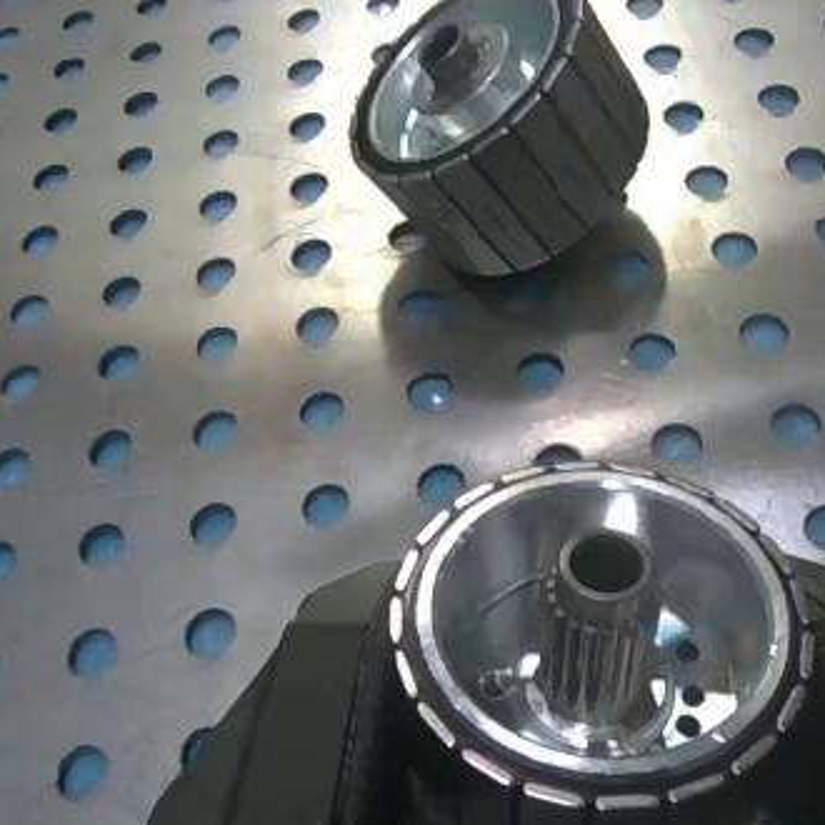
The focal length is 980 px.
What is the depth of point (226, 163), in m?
0.162
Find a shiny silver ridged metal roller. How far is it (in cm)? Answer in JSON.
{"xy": [503, 118], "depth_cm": 11.8}
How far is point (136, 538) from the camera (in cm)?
12.6
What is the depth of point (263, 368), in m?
0.138
